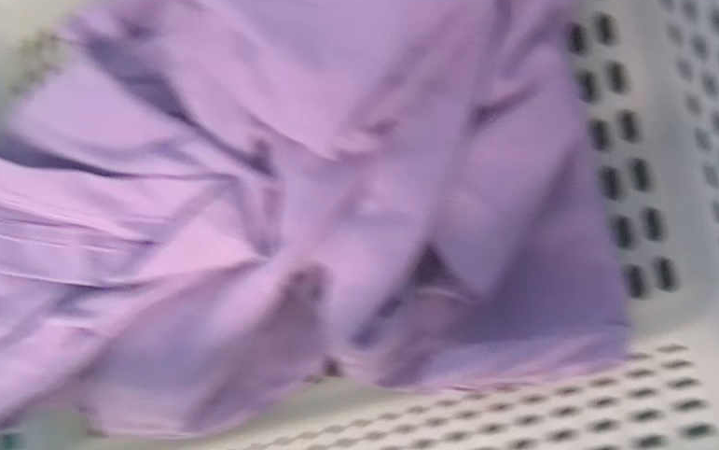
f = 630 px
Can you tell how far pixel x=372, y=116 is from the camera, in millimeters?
188
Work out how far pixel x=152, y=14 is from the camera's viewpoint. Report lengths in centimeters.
25.5
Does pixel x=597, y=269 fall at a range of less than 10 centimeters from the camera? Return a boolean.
false
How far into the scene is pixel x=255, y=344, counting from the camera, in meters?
0.219
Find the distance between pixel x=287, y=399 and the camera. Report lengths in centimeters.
22.9
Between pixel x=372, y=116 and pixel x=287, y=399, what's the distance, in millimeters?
101
